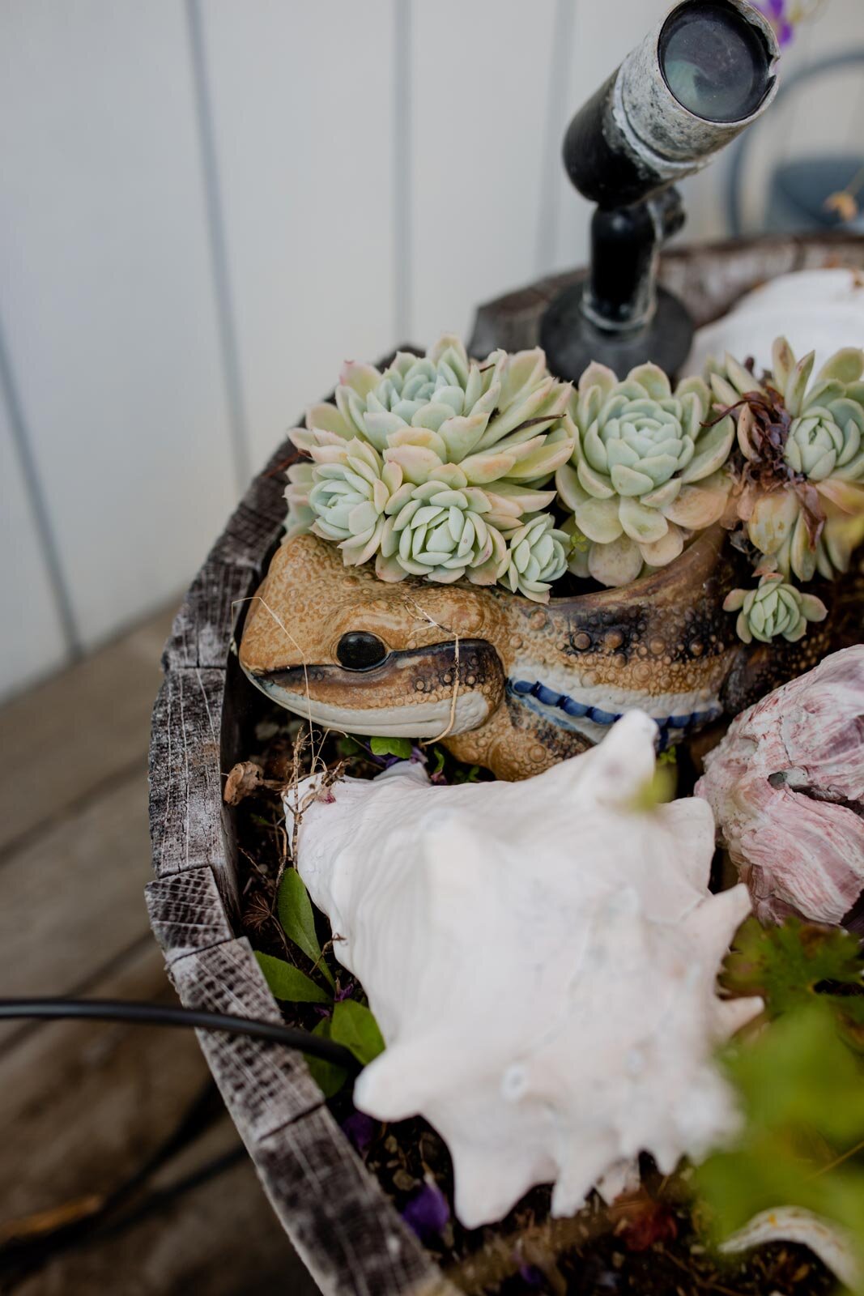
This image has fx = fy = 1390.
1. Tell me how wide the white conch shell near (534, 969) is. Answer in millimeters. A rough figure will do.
About 139 millimeters
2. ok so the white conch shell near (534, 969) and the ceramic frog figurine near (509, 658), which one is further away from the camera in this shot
The ceramic frog figurine
